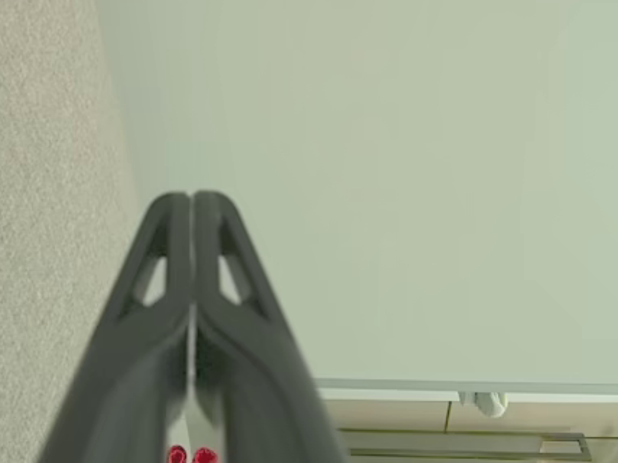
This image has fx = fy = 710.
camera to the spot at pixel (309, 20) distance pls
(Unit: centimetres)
72.8 centimetres.

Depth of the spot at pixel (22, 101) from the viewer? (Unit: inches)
10.7 inches.

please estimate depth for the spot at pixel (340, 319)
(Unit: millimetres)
1011 millimetres.

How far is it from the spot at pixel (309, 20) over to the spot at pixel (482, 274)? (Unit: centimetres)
41.0 centimetres.

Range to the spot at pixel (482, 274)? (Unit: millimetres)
953 millimetres.

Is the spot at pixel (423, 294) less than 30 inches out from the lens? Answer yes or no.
No.

